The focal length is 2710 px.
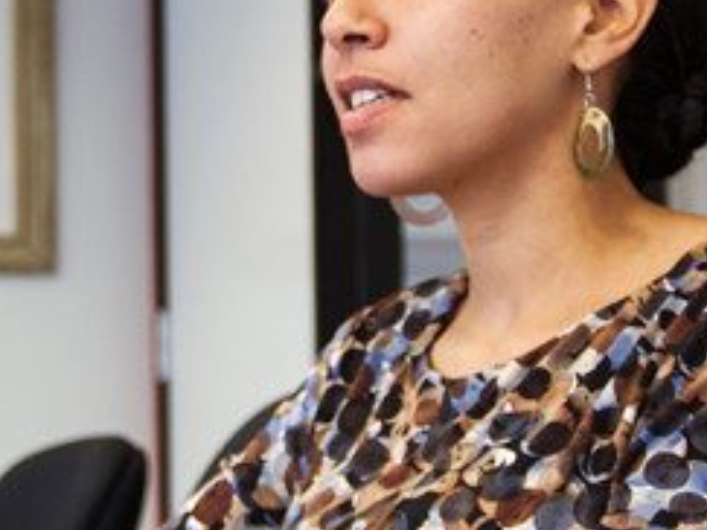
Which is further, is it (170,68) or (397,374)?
(170,68)

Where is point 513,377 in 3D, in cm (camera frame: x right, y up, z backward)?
(11, -7, -179)

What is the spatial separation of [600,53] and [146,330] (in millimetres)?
3822

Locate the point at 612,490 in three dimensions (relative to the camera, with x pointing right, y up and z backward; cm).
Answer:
(16, -14, -164)

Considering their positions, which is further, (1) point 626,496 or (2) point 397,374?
(2) point 397,374

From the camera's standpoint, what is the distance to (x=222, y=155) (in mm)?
5219

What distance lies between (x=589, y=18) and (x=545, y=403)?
275 millimetres

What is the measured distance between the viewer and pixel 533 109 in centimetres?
185

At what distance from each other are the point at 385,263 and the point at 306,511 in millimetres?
2778

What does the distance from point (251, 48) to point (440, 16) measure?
10.8ft

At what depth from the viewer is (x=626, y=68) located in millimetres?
1891

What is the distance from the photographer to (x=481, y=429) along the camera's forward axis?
5.84 feet

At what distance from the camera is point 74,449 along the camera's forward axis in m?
2.76

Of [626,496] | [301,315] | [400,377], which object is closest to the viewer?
[626,496]

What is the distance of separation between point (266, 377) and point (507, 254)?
123 inches

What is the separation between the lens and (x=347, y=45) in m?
1.86

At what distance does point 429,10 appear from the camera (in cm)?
182

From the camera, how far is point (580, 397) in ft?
5.65

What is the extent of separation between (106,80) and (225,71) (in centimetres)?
51

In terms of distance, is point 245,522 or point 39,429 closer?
point 245,522

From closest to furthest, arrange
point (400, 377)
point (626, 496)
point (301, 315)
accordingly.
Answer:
point (626, 496)
point (400, 377)
point (301, 315)

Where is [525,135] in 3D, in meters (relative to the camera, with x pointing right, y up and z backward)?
(0.12, 0.09, -1.85)

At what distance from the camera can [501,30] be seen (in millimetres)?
1827
